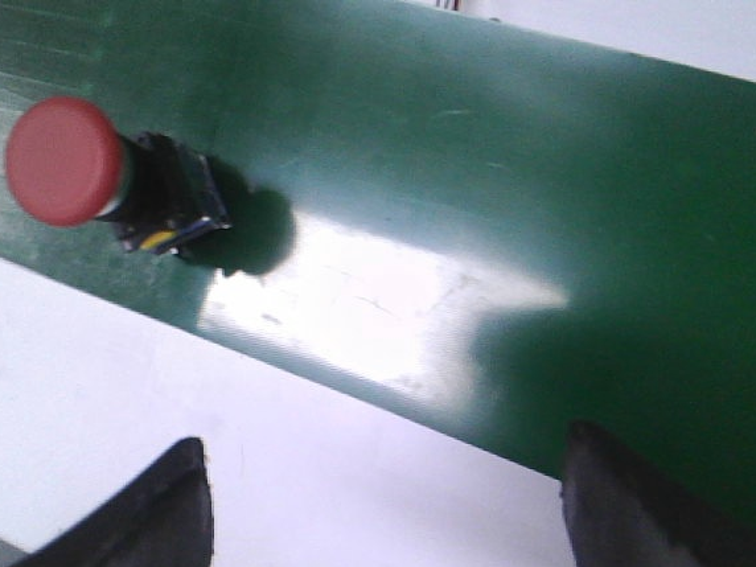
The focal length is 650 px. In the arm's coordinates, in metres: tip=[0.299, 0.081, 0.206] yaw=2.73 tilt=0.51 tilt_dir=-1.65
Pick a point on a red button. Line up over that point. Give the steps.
Red button: at (64, 159)
Spot straight below the gripper: (454, 427)
Gap right in the image ≈ -0.091 m
Gap up in the image ≈ 0.077 m
Image right, in the arm's axes = (cos(yaw), sin(yaw)) = (cos(2.73), sin(2.73)) = (-0.916, 0.400)
Image up, in the arm's axes = (-sin(yaw), cos(yaw)) = (-0.400, -0.916)
Move = gap right * image right + gap up * image up = -0.091 * (-0.916, 0.400) + 0.077 * (-0.400, -0.916) = (0.053, -0.107) m
Target = tip + move = (0.299, 0.081) + (0.053, -0.107) = (0.352, -0.026) m
Length of the move = sqrt(0.053^2 + (-0.107)^2) = 0.119 m
Lined up to begin with (within 0.02 m)? 0.119 >= 0.02, so no
